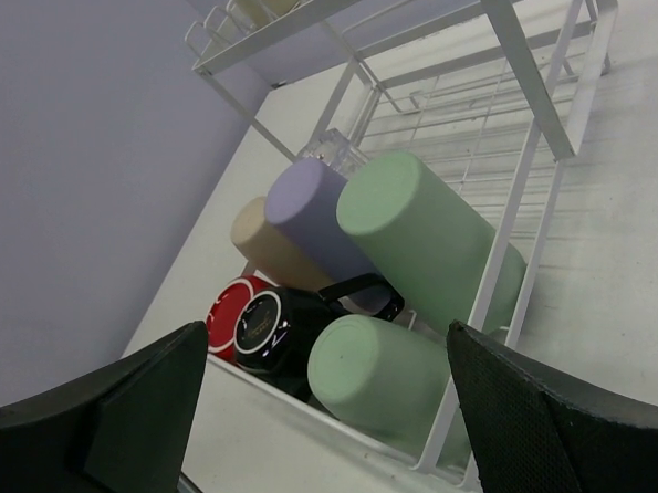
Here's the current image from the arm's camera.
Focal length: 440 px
Looking through the camera, the point at (137, 315) is about 846mm away.
Given the point at (499, 376) and the point at (474, 264), the farther one from the lens is the point at (474, 264).
Along the camera's viewing axis, the point at (270, 406) is 470mm out.
The point at (490, 388) has a depth from the camera of 95mm.
The point at (653, 376) appears at a camera distance of 264mm.
The z-distance from the camera to the point at (108, 83) is 801mm.
Taking depth into account, the point at (108, 83) and the point at (490, 388) are 895mm apart.
